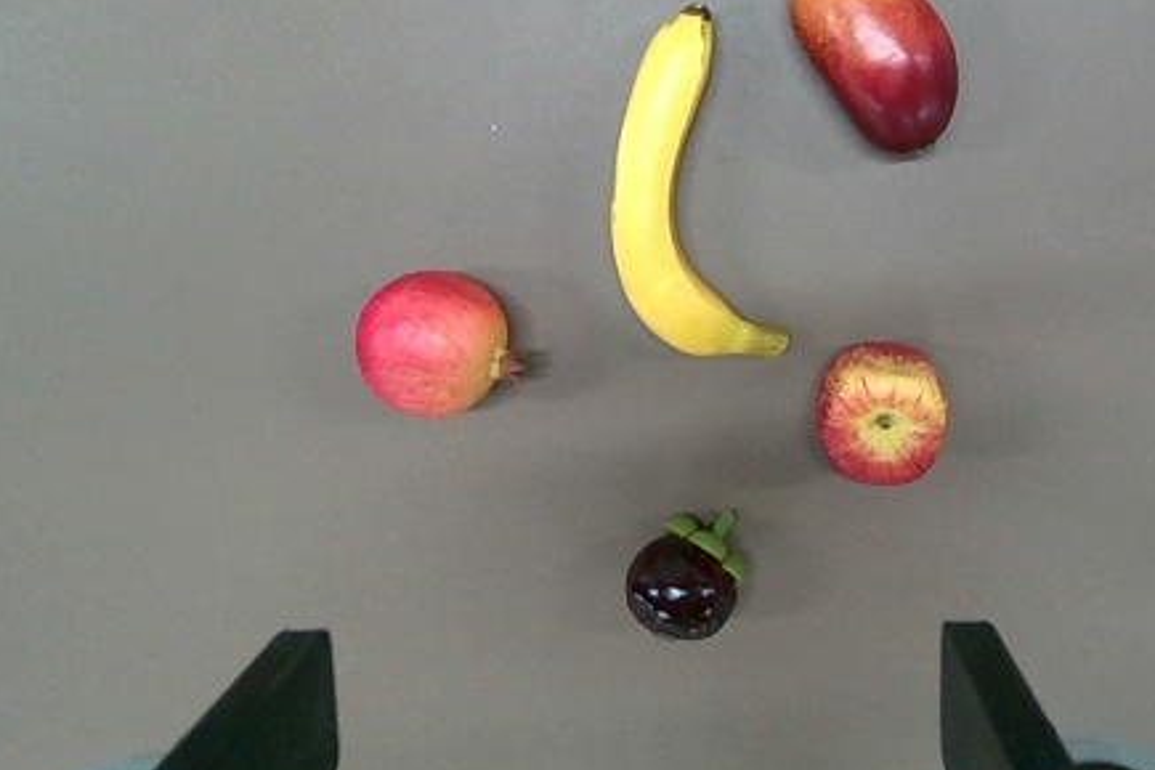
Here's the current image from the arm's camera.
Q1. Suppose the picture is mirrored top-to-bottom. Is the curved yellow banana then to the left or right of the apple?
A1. left

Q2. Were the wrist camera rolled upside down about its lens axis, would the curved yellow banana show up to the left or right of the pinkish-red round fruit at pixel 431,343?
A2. left

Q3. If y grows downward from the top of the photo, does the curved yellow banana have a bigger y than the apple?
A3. no

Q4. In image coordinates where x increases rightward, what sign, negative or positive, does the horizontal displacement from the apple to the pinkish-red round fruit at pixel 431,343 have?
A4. negative

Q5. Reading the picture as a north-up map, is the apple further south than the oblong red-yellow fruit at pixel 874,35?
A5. yes

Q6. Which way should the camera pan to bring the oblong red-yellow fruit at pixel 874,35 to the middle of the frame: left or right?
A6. right

